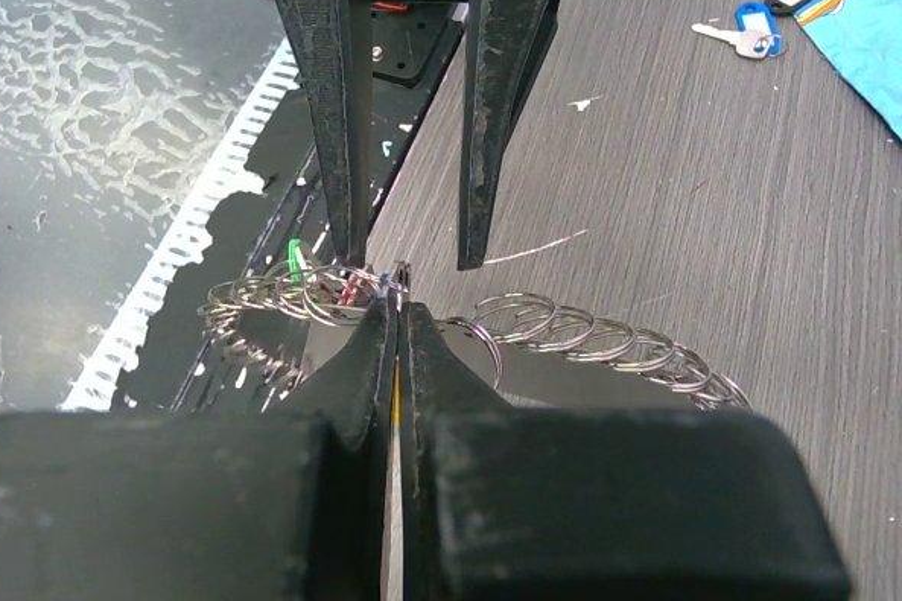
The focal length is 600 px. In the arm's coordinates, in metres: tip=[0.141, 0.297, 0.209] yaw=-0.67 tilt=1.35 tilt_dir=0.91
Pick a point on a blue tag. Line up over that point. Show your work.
Blue tag: pixel (755, 15)
Going straight down, the gripper lands at: (427, 441)
Error right in the image ≈ 0.241 m
Error up in the image ≈ 0.282 m
Image right, in the arm's axes = (cos(yaw), sin(yaw)) = (cos(-0.67), sin(-0.67)) = (0.784, -0.621)
Image up, in the arm's axes = (-sin(yaw), cos(yaw)) = (0.621, 0.784)
Move = error right × image right + error up × image up = 0.241 × (0.784, -0.621) + 0.282 × (0.621, 0.784) = (0.364, 0.071) m
Target = tip + move = (0.141, 0.297) + (0.364, 0.071) = (0.505, 0.368) m
Length of the move = √(0.364² + 0.071²) = 0.371 m
Lined up to begin with (within 0.02 m)? 0.371 ≥ 0.02, so no
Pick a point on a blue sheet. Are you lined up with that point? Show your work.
Blue sheet: pixel (852, 23)
Going straight down, the gripper lands at: (427, 441)
Error right in the image ≈ 0.300 m
Error up in the image ≈ 0.267 m
Image right, in the arm's axes = (cos(yaw), sin(yaw)) = (cos(-0.67), sin(-0.67)) = (0.784, -0.621)
Image up, in the arm's axes = (-sin(yaw), cos(yaw)) = (0.621, 0.784)
Move = error right × image right + error up × image up = 0.300 × (0.784, -0.621) + 0.267 × (0.621, 0.784) = (0.401, 0.023) m
Target = tip + move = (0.141, 0.297) + (0.401, 0.023) = (0.542, 0.320) m
Length of the move = √(0.401² + 0.023²) = 0.402 m
Lined up (within 0.02 m)? 0.402 ≥ 0.02, so no
